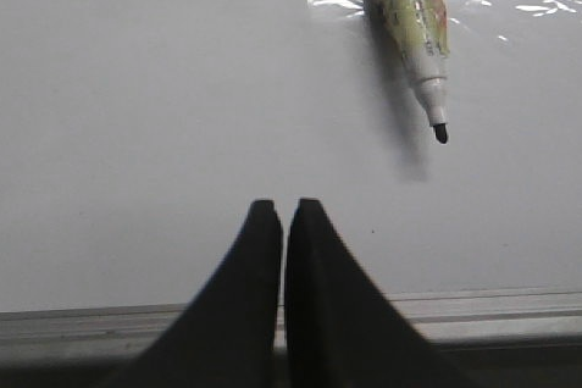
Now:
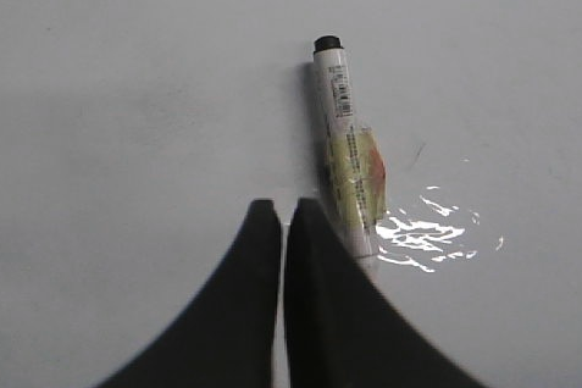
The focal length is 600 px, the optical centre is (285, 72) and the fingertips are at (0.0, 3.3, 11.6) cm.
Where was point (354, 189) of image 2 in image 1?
[412, 9]
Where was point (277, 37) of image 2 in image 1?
out of view
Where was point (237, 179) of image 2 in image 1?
[281, 22]
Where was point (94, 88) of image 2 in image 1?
out of view
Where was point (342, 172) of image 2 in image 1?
out of view
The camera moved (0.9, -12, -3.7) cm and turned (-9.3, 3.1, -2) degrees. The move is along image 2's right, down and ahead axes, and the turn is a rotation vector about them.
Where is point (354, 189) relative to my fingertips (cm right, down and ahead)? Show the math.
Match in image 1: (412, 9)
Lens distortion: small
Without the rotation = (412, 9) rotated by (9.3, -3.1, 2) degrees = (386, -87)
Shift in y = -87 - 189 = -276 px
Pixels from centre = -87 - 72 = -159 px
Depth = (focal length * move down - pixels from centre * move ahead) / shift = (600 * (-12) - (-159) * (-3.7)) / (-276) = (-7200 - 588.3) / (-276) = -7788.3 / (-276) = 28.2 cm
Right of the camera = (x - centre x) * depth / focal length = (354 - 285) * 28.2 / 600 = 3.2 cm
Down from the camera = (y - centre y) * depth / focal length = (189 - 72) * 28.2 / 600 = 5.5 cm
Offset = (right, down, depth) - fingertips = (3.2, 5.5, 28.2) - (0.0, 3.3, 11.6) = (3.2, 2.2, 16.6) cm
Is that point where the fingertips would close? no
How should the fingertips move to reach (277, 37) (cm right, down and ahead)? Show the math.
Match in image 1: out of view, so can't triangulate
Estimated depth ~ 31.6 cm
Right of the camera = (x - centre x) * depth / focal length = (277 - 285) * 31.6 / 600 = -0.4 cm
Down from the camera = (y - centre y) * depth / focal length = (37 - 72) * 31.6 / 600 = -1.8 cm
Offset = (right, down, depth) - fingertips = (-0.4, -1.8, 31.6) - (0.0, 3.3, 11.6) = (-0.4, -5.1, 20.0) cm
Is that point where the fingertips would close? no
